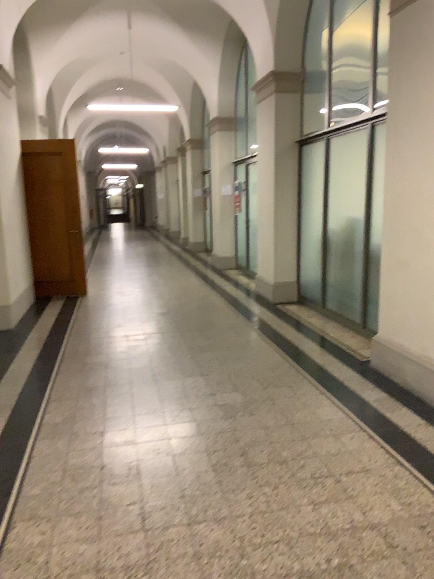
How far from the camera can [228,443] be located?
2926 millimetres

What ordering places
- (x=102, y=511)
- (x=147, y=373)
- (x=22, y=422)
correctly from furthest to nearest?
(x=147, y=373) → (x=22, y=422) → (x=102, y=511)

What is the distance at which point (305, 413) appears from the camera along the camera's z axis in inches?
130

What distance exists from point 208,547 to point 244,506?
0.31 m

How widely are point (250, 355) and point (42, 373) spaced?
1.86 m

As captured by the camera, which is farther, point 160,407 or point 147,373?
point 147,373

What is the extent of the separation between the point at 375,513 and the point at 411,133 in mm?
2689

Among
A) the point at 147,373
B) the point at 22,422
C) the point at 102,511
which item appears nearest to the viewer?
the point at 102,511

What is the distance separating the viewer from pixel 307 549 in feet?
6.65

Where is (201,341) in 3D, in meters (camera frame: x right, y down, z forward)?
(-0.15, 0.59, 4.86)

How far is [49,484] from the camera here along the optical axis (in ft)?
8.28

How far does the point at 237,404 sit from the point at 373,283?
1.59m

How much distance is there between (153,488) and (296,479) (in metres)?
0.74

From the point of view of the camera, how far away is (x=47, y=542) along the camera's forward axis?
2088 millimetres

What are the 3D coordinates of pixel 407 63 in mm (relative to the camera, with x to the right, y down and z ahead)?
(1386, -1596, 3494)

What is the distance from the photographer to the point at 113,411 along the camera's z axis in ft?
11.0

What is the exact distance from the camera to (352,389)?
3668 mm

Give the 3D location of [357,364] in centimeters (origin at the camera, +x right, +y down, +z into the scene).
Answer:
(124, 71, 422)

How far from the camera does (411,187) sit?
3676 mm

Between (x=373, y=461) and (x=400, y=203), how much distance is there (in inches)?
79.6

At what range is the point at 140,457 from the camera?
9.09 feet
